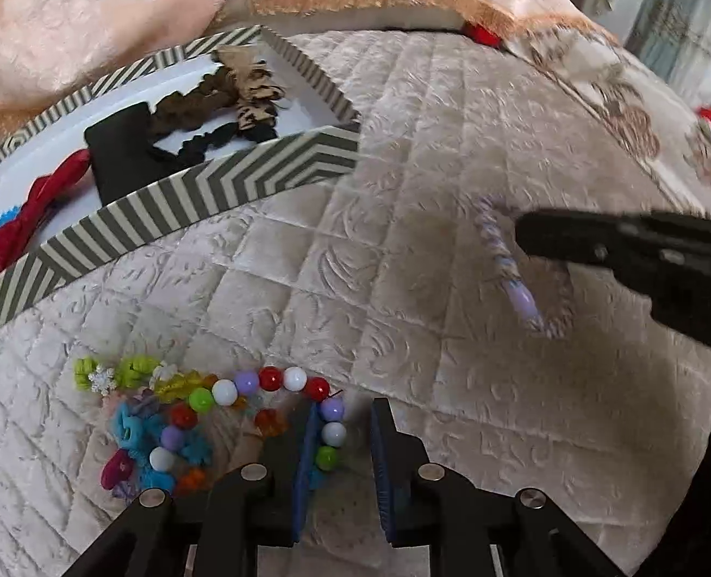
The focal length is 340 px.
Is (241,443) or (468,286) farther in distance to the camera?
(468,286)

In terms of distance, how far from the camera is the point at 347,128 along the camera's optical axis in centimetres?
15.4

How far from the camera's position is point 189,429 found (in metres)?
0.103

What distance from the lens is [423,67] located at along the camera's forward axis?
10.88 inches

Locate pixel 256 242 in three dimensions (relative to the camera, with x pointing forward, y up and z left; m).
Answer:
(0.159, 0.023, 0.048)

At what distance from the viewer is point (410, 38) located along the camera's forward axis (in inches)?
12.89

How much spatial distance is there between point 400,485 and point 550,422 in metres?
0.087

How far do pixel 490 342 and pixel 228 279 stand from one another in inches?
4.84

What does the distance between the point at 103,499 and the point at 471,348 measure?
17.6 cm

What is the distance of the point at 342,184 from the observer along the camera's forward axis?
0.182 m

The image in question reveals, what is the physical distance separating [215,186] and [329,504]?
5.81 inches

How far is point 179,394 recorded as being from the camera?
0.345 feet

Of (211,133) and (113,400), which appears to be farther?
(211,133)

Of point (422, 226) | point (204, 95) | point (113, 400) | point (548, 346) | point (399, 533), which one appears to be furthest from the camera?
point (204, 95)

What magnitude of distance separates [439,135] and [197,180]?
0.163m

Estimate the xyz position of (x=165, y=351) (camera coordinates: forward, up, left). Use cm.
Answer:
(12.8, -2.6, 8.4)

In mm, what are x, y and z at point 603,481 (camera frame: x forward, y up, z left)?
(104, -85, -117)

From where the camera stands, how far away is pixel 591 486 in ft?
0.337

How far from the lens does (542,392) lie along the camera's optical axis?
0.127 meters

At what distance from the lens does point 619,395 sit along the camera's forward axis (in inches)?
4.92

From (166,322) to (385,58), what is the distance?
0.313 m

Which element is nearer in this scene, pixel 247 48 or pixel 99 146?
pixel 99 146

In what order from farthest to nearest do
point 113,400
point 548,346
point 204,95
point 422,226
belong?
point 204,95 → point 422,226 → point 548,346 → point 113,400
